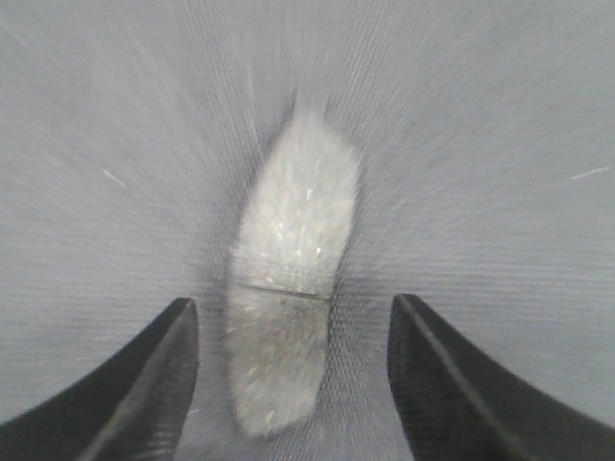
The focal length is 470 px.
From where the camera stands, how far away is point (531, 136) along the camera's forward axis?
175 mm

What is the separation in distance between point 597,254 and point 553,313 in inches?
1.09

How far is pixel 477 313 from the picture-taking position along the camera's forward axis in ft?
0.59

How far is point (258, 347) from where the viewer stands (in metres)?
0.17

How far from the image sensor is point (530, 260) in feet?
0.59

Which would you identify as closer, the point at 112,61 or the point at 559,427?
the point at 559,427

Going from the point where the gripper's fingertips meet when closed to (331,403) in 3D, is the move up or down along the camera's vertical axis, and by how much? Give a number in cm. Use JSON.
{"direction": "down", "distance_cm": 4.4}

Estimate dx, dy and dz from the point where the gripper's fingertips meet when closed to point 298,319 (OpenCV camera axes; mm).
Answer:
(1, 8, 44)

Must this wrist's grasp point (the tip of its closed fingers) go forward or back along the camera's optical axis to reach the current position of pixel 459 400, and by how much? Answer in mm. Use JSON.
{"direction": "back", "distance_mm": 42}

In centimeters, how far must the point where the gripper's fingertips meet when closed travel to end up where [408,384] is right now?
3.0

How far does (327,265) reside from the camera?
6.74 inches

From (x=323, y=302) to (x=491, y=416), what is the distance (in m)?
0.10

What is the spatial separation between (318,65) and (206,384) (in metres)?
0.12

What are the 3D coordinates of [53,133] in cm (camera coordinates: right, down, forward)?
(-8.5, -2.6, 16.8)

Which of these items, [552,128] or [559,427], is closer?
[559,427]

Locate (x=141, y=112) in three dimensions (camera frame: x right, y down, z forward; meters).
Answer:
(-0.055, -0.034, 0.169)

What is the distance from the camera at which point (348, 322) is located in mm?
178

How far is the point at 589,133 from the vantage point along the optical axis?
0.18m

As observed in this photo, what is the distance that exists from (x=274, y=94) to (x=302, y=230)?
0.164ft

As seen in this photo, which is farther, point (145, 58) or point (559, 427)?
point (145, 58)

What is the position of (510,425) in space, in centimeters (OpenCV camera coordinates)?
(2.9, 3.0, 6.5)

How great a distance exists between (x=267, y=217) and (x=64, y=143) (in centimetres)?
7.7

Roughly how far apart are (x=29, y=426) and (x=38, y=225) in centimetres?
12.1

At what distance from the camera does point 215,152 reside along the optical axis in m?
0.17

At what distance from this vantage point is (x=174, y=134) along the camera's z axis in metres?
0.17
